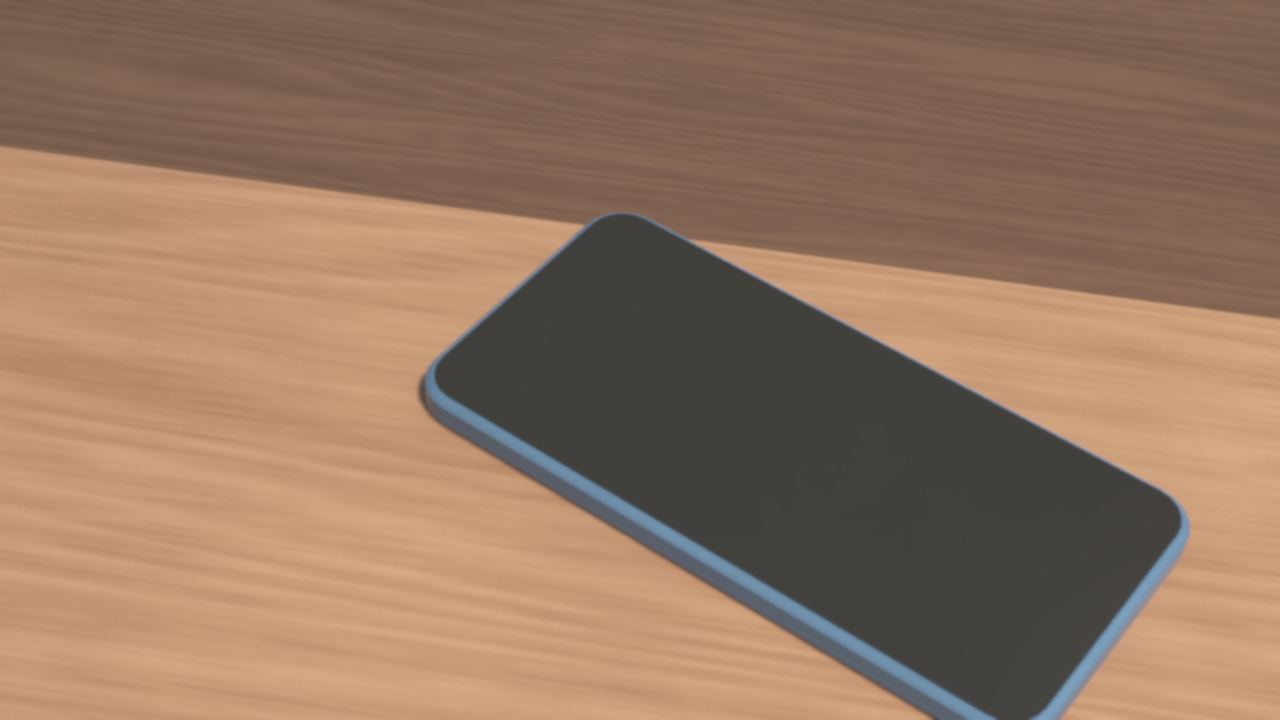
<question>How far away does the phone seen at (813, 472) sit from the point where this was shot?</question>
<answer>47.3cm</answer>
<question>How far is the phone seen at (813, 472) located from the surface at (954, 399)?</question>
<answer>3.7cm</answer>
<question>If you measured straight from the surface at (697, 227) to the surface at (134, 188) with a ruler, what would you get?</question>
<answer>106.1cm</answer>
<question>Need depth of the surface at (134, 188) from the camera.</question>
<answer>53.9cm</answer>
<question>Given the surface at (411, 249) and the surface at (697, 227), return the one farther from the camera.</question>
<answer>the surface at (697, 227)</answer>
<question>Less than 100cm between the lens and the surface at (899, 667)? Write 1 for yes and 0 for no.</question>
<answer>1</answer>
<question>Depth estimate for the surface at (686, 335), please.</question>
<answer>49.9cm</answer>
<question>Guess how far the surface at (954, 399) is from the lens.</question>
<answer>48.8cm</answer>
